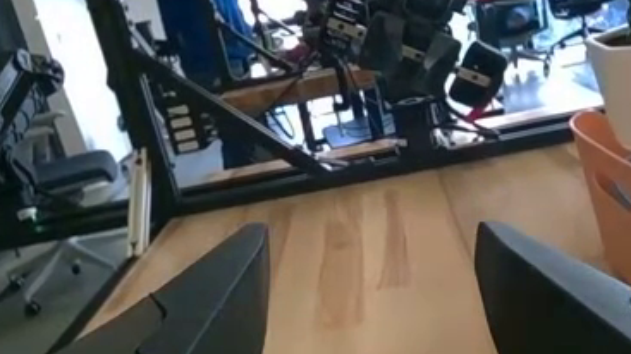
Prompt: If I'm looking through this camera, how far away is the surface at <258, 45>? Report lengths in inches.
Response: 75.1 in.

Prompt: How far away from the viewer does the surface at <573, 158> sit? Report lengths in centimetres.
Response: 65.8 cm.

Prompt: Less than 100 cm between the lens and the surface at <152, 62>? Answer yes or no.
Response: Yes.

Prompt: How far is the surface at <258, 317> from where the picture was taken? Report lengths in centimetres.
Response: 9.2 cm.

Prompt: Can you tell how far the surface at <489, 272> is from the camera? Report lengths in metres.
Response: 0.101 m.

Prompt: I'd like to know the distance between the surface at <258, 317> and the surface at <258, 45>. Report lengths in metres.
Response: 1.885 m.

